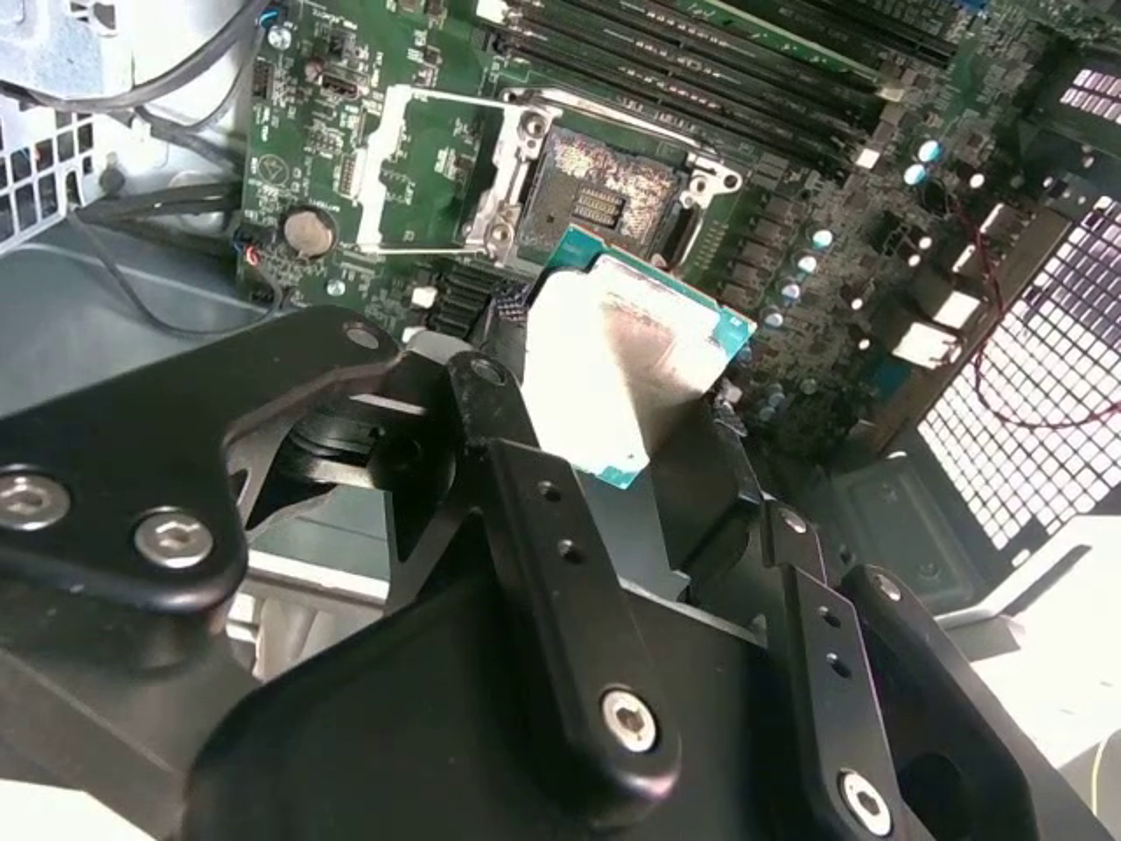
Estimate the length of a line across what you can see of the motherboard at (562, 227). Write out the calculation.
Actual size: about 30.2 cm
Edges: (244, 227), (962, 227)
Size in pixels = 962 - 244 = 718 px
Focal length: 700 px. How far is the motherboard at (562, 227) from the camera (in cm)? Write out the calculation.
Distance from the camera = focal length * actual size / size in pixels = 700 * 30.2 / 718 = 29.4 cm
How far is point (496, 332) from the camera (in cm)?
13.5
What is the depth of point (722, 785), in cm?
6.8
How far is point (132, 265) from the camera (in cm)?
30.5
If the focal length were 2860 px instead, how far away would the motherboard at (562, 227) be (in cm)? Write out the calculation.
Distance from the camera = focal length * actual size / size in pixels = 2860 * 30.2 / 718 = 120.3 cm
